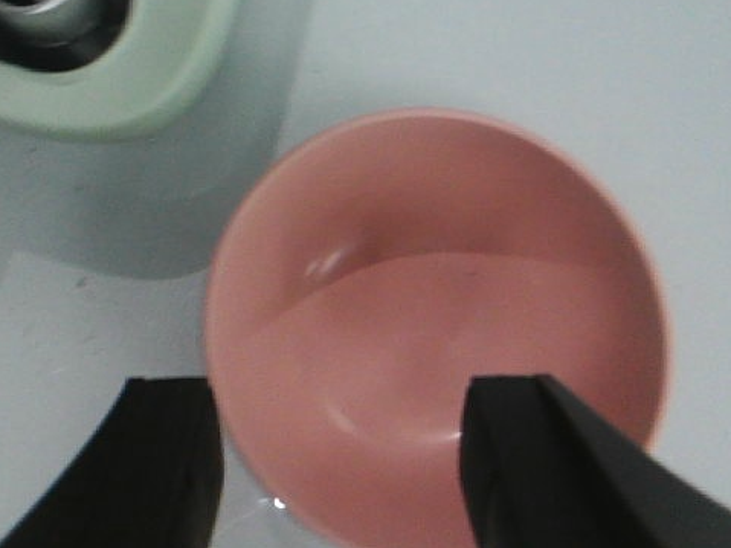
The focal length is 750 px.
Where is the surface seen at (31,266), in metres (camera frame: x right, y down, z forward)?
(-0.126, -0.003, 0.278)

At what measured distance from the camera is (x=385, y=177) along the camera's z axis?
238mm

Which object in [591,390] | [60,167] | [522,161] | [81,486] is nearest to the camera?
[81,486]

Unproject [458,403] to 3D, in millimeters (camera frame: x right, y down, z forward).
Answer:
(32, 44, 264)

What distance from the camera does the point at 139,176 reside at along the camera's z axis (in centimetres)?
28.3

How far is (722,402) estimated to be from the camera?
0.28 m

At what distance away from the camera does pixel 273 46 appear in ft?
0.95

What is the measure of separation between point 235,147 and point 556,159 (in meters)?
0.12

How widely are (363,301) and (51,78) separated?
0.12m

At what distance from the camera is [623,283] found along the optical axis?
233 mm

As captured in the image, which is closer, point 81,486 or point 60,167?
point 81,486

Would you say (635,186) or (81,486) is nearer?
(81,486)

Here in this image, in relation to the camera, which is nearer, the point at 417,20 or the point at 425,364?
the point at 425,364

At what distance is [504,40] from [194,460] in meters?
0.24

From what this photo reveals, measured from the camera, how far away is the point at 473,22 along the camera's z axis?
29.3 cm

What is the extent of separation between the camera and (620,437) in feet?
0.31

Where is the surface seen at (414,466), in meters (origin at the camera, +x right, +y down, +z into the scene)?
(0.016, 0.065, 0.261)

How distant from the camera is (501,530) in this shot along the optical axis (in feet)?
0.31

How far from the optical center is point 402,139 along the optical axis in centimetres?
22.9

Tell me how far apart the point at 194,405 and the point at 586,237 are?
16.0 cm

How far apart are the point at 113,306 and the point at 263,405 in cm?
8.1

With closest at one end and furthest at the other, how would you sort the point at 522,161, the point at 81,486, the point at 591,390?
the point at 81,486 < the point at 522,161 < the point at 591,390

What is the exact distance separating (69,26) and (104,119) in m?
0.03
